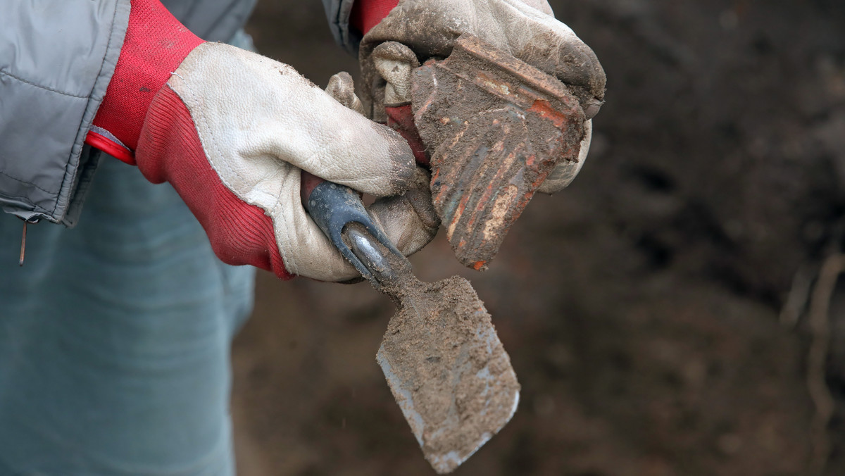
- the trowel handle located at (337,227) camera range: 42.8cm
